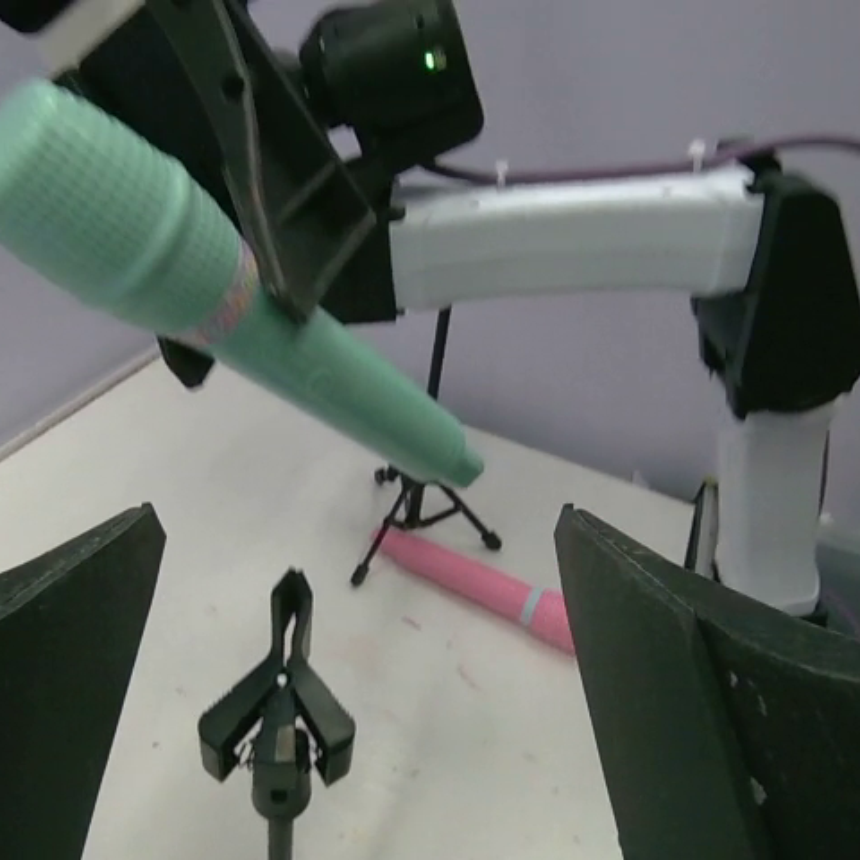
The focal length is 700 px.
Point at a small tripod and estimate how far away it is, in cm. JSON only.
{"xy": [283, 697], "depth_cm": 24.1}
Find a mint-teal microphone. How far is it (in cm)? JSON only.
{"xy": [65, 187], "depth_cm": 15.3}
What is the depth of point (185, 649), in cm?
60.1
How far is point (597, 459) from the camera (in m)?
0.898
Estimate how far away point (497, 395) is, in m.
0.908
